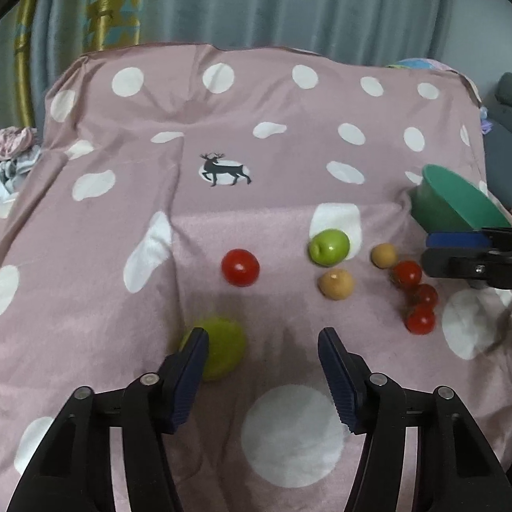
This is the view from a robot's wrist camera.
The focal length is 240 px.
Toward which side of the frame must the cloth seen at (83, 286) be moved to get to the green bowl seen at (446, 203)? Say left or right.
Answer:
right
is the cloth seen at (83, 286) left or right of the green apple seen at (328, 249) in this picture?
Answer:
left
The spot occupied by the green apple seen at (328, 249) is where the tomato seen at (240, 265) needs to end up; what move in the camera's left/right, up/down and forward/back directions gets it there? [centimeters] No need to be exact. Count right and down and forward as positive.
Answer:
(+7, -1, +2)
